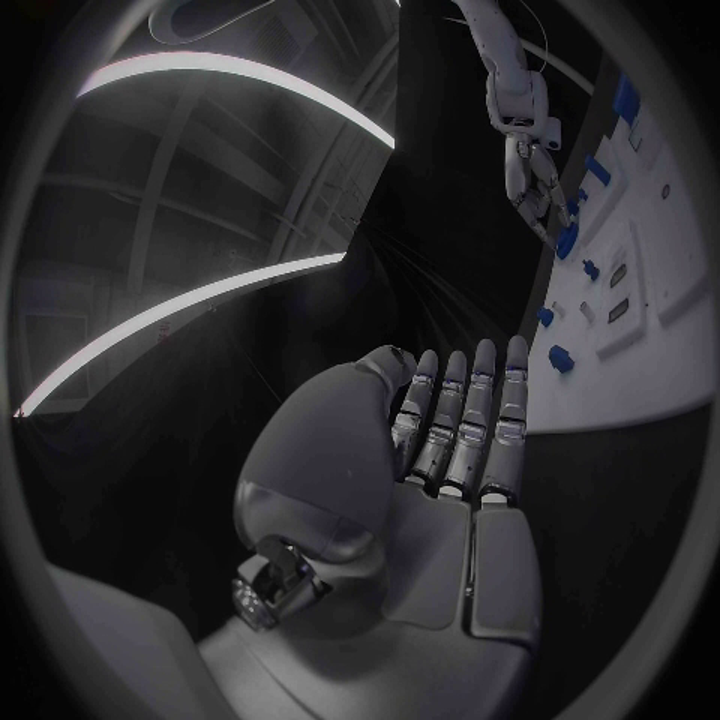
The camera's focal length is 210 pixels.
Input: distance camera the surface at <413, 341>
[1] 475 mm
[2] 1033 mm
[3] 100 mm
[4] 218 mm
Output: [2]
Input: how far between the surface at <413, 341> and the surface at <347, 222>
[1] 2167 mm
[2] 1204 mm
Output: [1]
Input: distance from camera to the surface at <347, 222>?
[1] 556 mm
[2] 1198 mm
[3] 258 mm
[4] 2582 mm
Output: [4]
